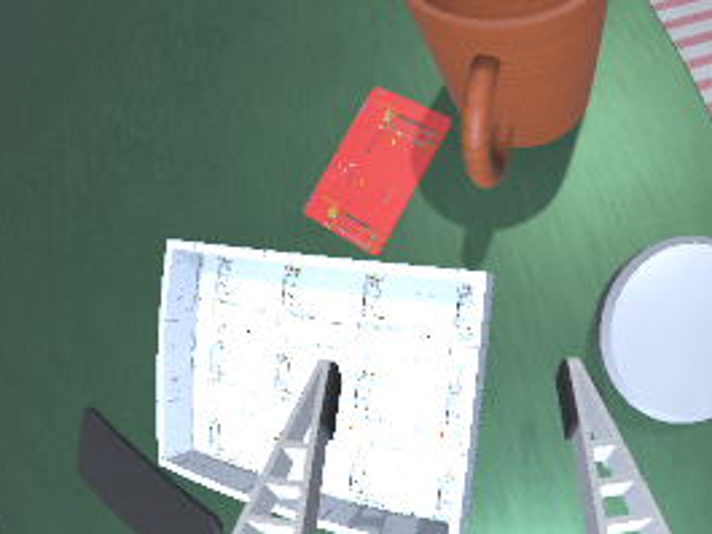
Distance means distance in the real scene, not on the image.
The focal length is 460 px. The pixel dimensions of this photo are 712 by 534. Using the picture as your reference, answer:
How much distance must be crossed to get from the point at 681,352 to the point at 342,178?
0.648 ft

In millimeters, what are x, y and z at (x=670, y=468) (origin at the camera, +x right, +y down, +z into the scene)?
(154, 109, 182)

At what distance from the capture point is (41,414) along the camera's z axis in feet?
1.255

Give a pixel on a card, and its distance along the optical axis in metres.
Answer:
[377,170], 0.253 metres

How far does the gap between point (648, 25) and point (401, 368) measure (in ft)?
0.785

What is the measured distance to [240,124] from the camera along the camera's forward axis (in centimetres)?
29.6

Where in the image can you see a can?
(683, 328)

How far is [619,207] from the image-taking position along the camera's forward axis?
202 mm

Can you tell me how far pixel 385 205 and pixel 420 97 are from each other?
0.065 m

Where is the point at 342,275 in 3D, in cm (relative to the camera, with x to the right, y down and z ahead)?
(-0.7, 0.4, 25.5)

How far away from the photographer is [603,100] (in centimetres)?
20.7

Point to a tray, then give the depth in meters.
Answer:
(385, 352), 0.242 meters

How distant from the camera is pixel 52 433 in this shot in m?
0.374

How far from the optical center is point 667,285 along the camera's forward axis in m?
0.161

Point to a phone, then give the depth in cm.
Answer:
(149,500), 30.4 cm

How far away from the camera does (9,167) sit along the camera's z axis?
443 millimetres

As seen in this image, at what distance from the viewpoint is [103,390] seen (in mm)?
338
